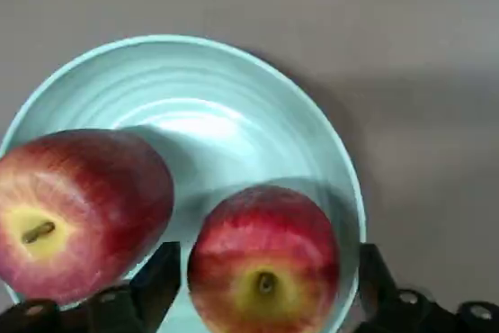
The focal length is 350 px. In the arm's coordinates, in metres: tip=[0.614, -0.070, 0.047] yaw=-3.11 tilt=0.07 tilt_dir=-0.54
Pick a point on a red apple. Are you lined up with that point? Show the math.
Red apple: at (264, 265)
Spot straight below the gripper: (270, 252)
Error right in the picture ≈ -0.001 m
Error up in the picture ≈ 0.001 m
Picture right, in the arm's axes = (cos(yaw), sin(yaw)) = (cos(-3.11), sin(-3.11)) = (-1.000, -0.032)
Picture up, in the arm's axes = (-sin(yaw), cos(yaw)) = (0.032, -1.000)
Move = error right * picture right + error up * picture up = -0.001 * (-1.000, -0.032) + 0.001 * (0.032, -1.000) = (0.001, -0.001) m
Goal = tip + move = (0.614, -0.070) + (0.001, -0.001) = (0.615, -0.071) m
Length of the move = sqrt(0.001^2 + (-0.001)^2) = 0.001 m
Lined up (within 0.02 m)? 0.001 < 0.02, so yes
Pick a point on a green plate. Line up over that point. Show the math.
Green plate: at (232, 125)
Spot straight below the gripper: (270, 252)
Error right in the picture ≈ -0.025 m
Error up in the picture ≈ 0.055 m
Picture right, in the arm's axes = (cos(yaw), sin(yaw)) = (cos(-3.11), sin(-3.11)) = (-1.000, -0.032)
Picture up, in the arm's axes = (-sin(yaw), cos(yaw)) = (0.032, -1.000)
Move = error right * picture right + error up * picture up = -0.025 * (-1.000, -0.032) + 0.055 * (0.032, -1.000) = (0.027, -0.054) m
Goal = tip + move = (0.614, -0.070) + (0.027, -0.054) = (0.641, -0.124) m
Length of the move = sqrt(0.027^2 + (-0.054)^2) = 0.060 m
Already lined up (within 0.02 m)? 0.060 >= 0.02, so no
